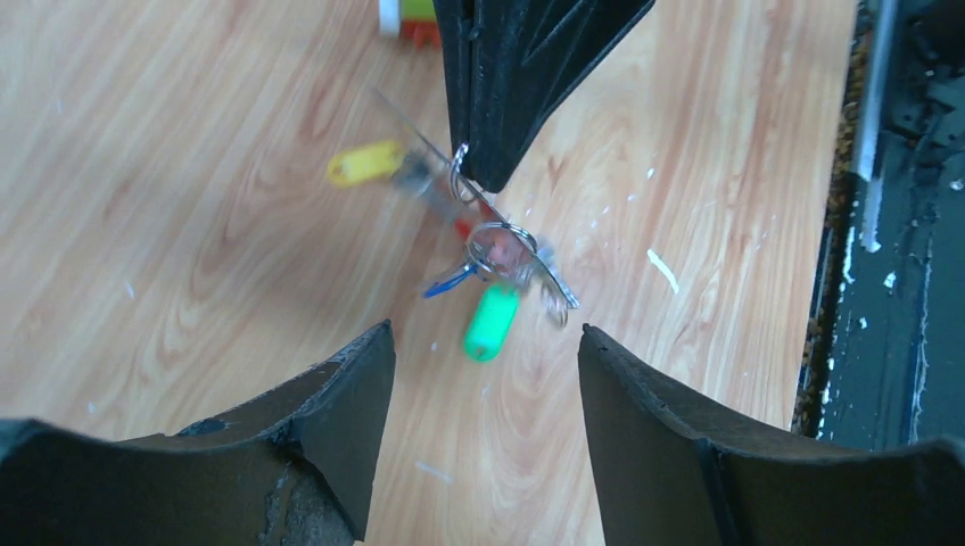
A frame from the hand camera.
Prompt: Based on this photo, does the end effector appear left of the yellow tag at (364, 162)? Answer yes or no.
Response: No

Prompt: Can you tell me whether moving the gripper 4 centimetres forward would leave its fingertips short of the green tag at (489, 321)? Answer yes or no.
Response: Yes

Prompt: In the direction the gripper is pointing, would moving 30 centimetres leave the fingertips short of the yellow tag at (364, 162)? Answer yes or no.
Response: No

Prompt: If the robot picked up the yellow tag at (364, 162), which way would it have to carry it in the image to reach the green tag at (489, 321), down or up?
Response: Down

